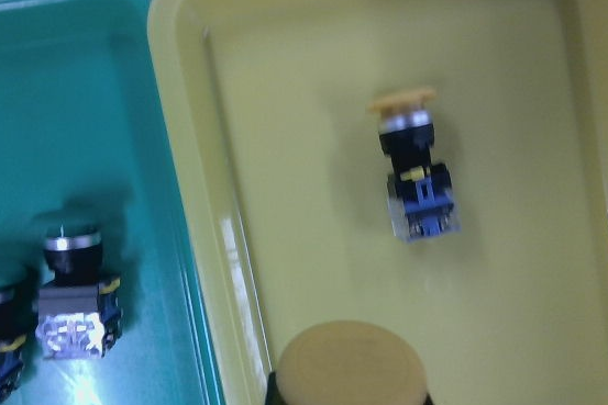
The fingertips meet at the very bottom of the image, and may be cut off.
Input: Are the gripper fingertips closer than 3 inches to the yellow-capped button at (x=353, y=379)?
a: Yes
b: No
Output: a
